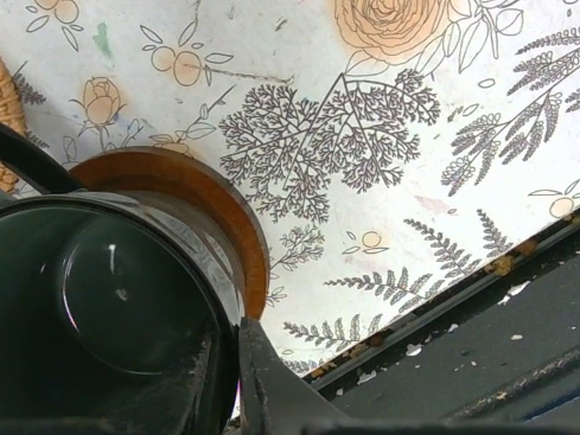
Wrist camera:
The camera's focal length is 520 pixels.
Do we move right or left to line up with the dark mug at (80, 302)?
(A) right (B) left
B
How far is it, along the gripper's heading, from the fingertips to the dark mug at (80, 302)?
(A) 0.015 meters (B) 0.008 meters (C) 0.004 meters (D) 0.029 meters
D
